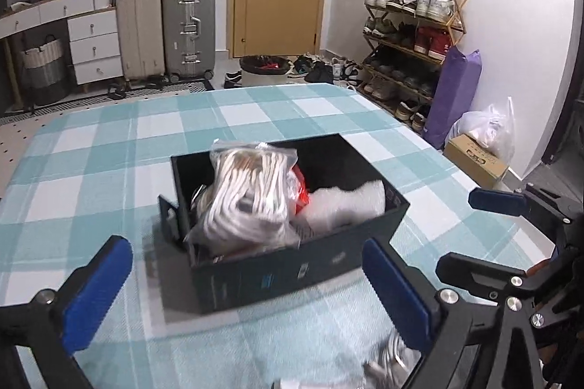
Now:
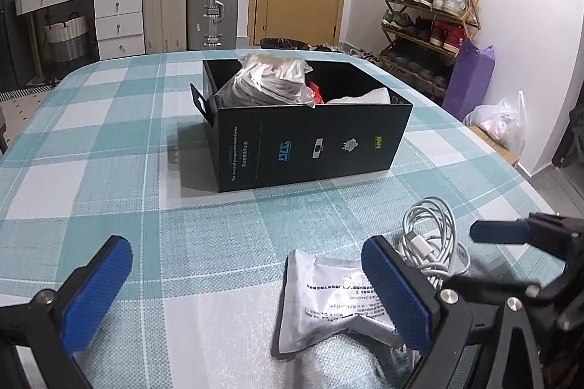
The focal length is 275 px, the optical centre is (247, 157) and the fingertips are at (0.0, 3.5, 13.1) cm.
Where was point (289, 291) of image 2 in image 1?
out of view
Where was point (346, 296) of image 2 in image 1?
out of view
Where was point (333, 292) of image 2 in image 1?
out of view
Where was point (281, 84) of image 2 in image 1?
[259, 224]
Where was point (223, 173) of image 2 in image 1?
[204, 302]
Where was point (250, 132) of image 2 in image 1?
[228, 276]
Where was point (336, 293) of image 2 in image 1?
out of view
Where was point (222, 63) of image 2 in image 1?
[192, 158]
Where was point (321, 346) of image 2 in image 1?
out of view
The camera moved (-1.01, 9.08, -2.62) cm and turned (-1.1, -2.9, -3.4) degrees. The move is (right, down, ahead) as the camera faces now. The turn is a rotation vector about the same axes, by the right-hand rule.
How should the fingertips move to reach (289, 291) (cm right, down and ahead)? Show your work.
Match in image 1: out of view, so can't triangulate
Depth ≈ 14.4 cm
Right of the camera ≈ 2.4 cm
Down from the camera ≈ 7.7 cm
From the fingertips = (right, down, depth) - fingertips = (2.4, 7.7, 14.4) - (0.0, 3.5, 13.1) = (2.4, 4.2, 1.3) cm
Would the fingertips close on that exact spot? no
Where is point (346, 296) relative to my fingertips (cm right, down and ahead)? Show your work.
Match in image 1: out of view, so can't triangulate
Depth ≈ 14.2 cm
Right of the camera ≈ 5.9 cm
Down from the camera ≈ 8.3 cm
From the fingertips = (right, down, depth) - fingertips = (5.9, 8.3, 14.2) - (0.0, 3.5, 13.1) = (5.9, 4.8, 1.1) cm
Would the fingertips close on that exact spot? no
